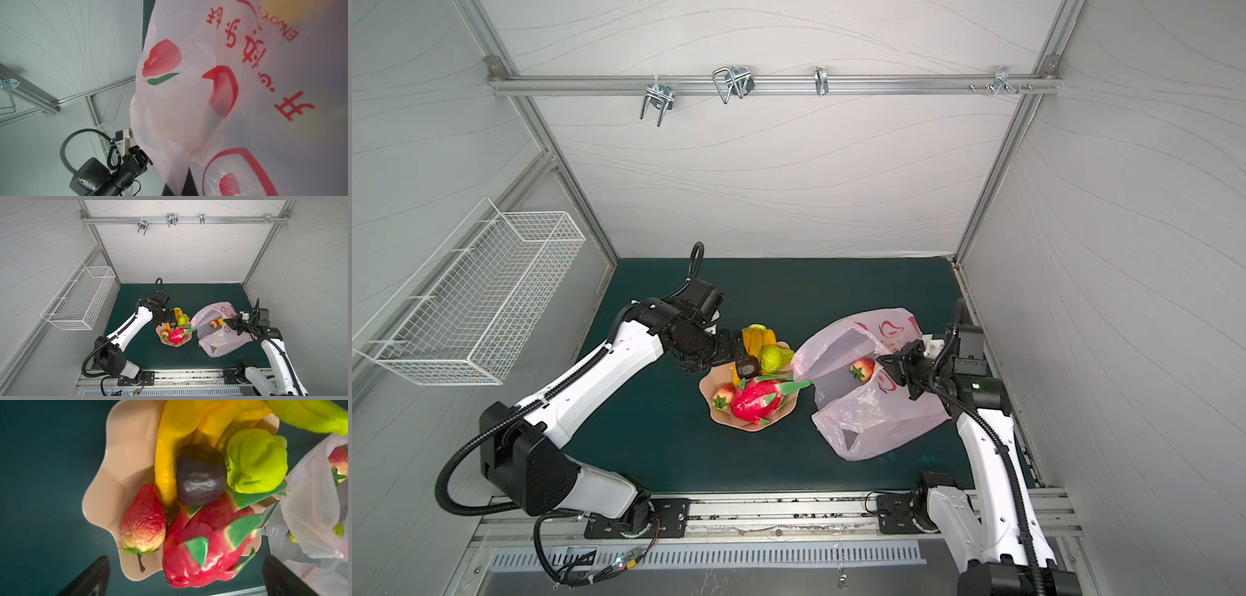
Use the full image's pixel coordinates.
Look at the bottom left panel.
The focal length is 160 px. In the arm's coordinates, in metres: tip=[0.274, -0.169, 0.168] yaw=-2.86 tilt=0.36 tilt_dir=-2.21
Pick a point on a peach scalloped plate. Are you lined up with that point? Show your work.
Peach scalloped plate: at (128, 449)
Where the gripper would land: (162, 499)
Offset right in the image ≈ -0.034 m
Offset up in the image ≈ 0.057 m
Image right, in the arm's axes = (cos(yaw), sin(yaw)) = (cos(-2.86), sin(-2.86)) = (-0.961, -0.278)
Image up, in the arm's axes = (-sin(yaw), cos(yaw)) = (0.278, -0.961)
Move = offset right · image right + offset up · image up = -0.034 · (-0.961, -0.278) + 0.057 · (0.278, -0.961) = (0.049, -0.045) m
Goal = tip + move = (0.274, -0.169) + (0.049, -0.045) = (0.323, -0.214) m
Distance to move = √(0.049² + (-0.045)²) = 0.067 m
Lined up (within 0.02 m)? 0.067 ≥ 0.02, so no
